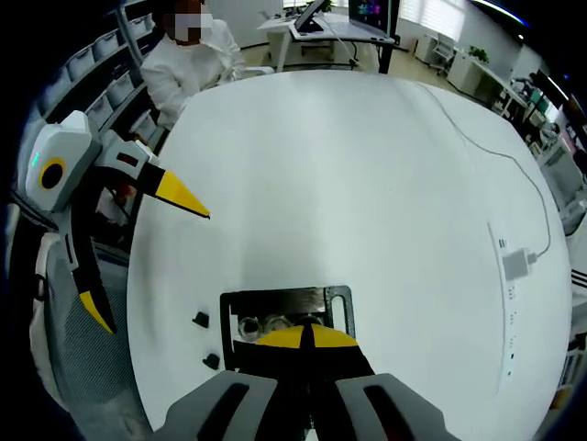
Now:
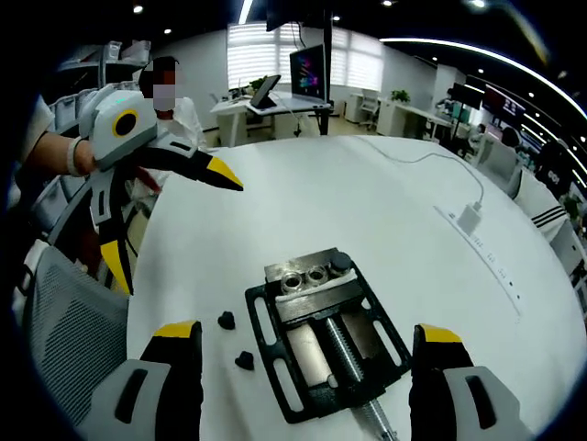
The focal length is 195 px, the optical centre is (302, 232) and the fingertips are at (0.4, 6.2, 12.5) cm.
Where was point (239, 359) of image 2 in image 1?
[206, 360]
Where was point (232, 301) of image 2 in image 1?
[210, 299]
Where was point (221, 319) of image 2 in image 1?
[195, 320]
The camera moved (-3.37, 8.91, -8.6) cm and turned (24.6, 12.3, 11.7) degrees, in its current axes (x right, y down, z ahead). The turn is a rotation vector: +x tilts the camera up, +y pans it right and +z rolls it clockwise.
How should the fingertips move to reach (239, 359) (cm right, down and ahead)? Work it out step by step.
In image 1: (206, 360)
Lens distortion: too large to triangulate
Depth ≈ 14.6 cm
Right of the camera ≈ -5.9 cm
Down from the camera ≈ 11.7 cm
Offset = (right, down, depth) - fingertips = (-5.9, 11.7, 14.6) - (0.4, 6.2, 12.5) = (-6.3, 5.5, 2.1) cm
Between the fingers? no
